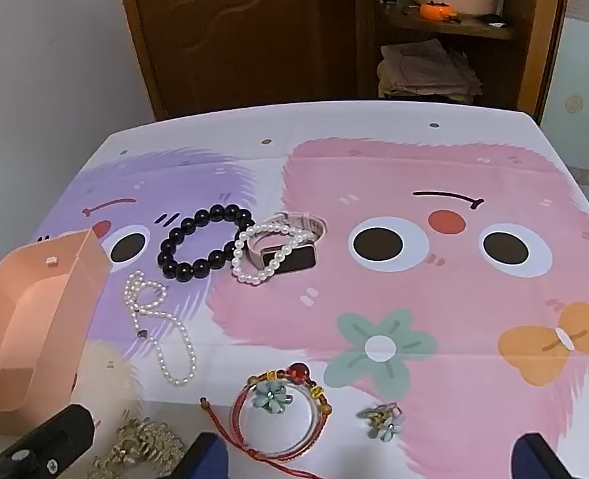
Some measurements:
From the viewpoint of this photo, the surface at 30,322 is 12.9 in away.
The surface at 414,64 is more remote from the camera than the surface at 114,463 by 36.2 in.
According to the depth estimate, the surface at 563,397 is 7.9 in from the camera.
